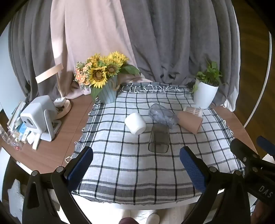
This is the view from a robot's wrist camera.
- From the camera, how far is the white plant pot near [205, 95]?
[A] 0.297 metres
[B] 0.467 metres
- [B]
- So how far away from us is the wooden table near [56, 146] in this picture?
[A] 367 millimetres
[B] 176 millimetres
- [A]
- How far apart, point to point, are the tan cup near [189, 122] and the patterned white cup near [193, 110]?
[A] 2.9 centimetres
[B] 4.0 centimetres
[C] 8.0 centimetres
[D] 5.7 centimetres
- [C]
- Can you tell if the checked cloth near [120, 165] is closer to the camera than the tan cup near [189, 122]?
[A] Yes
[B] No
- [A]
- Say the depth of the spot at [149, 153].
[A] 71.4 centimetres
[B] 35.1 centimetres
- [B]
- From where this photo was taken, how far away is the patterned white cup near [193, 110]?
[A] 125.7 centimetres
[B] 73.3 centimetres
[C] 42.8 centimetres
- [C]
